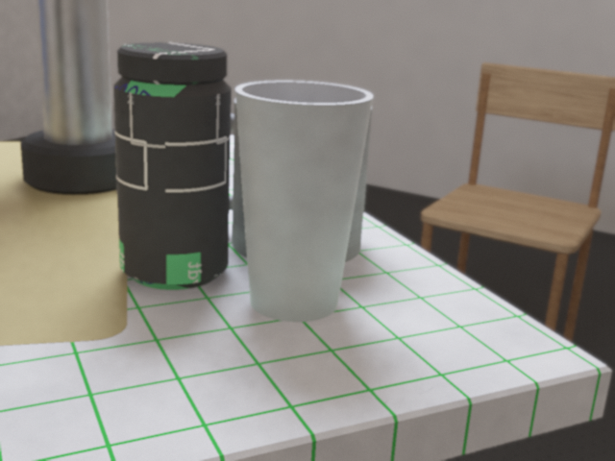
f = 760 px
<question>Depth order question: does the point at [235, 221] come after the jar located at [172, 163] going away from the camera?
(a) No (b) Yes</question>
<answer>(b)</answer>
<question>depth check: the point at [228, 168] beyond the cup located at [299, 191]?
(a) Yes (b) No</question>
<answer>(a)</answer>
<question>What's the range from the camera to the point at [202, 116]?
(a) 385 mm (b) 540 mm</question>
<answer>(a)</answer>
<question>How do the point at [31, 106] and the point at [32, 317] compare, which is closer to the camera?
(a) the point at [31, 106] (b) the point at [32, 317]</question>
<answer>(b)</answer>
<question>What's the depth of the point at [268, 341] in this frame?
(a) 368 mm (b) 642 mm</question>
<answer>(a)</answer>
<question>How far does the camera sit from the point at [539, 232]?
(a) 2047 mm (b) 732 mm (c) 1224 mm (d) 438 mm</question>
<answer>(a)</answer>
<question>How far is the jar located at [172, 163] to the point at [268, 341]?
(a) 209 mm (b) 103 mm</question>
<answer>(b)</answer>
